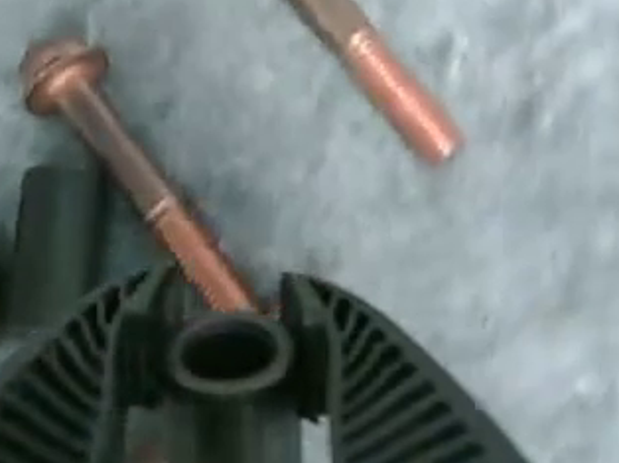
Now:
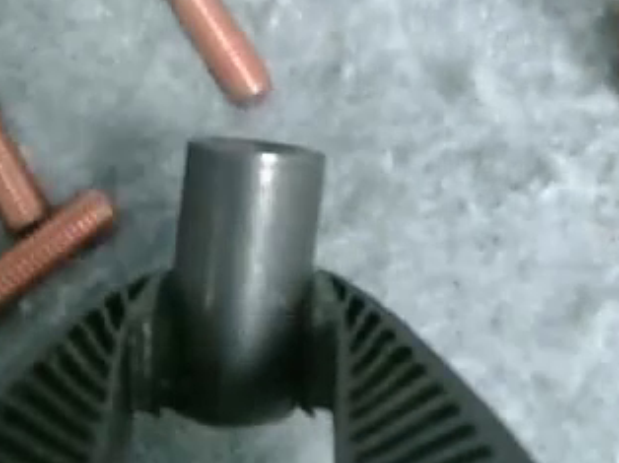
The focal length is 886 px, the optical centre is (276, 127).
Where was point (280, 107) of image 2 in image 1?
[475, 164]
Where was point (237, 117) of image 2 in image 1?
[430, 181]
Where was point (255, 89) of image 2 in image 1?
[446, 150]
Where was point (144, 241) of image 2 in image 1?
hidden
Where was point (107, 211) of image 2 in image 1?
hidden
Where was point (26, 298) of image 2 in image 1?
hidden
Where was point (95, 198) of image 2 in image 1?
hidden
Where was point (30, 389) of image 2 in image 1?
on the gripper
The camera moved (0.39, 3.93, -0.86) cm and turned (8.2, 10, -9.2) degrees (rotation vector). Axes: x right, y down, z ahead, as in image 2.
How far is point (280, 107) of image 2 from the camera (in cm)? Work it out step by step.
Same point in image 1: (475, 164)
Lens distortion: small
Without the rotation = (475, 164) rotated by (-8.2, -10, 9.2) degrees = (301, 309)
Shift in y = 309 - 107 = 202 px
Pixels from centre = 309 - 127 = 182 px
Depth = (focal length * move down - pixels from centre * move ahead) / shift = (886 * 3.93 - 182 * (-0.86)) / 202 = (3481.98 - (-156.52)) / 202 = 3638.5 / 202 = 18.0 cm
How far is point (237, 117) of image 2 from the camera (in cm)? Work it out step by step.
Same point in image 1: (430, 181)
Lens distortion: small
Without the rotation = (430, 181) rotated by (-8.2, -10, 9.2) degrees = (255, 320)
Shift in y = 320 - 117 = 203 px
Pixels from centre = 320 - 127 = 193 px
Depth = (focal length * move down - pixels from centre * move ahead) / shift = (886 * 3.93 - 193 * (-0.86)) / 203 = (3481.98 - (-165.98)) / 203 = 3647.96 / 203 = 18.0 cm
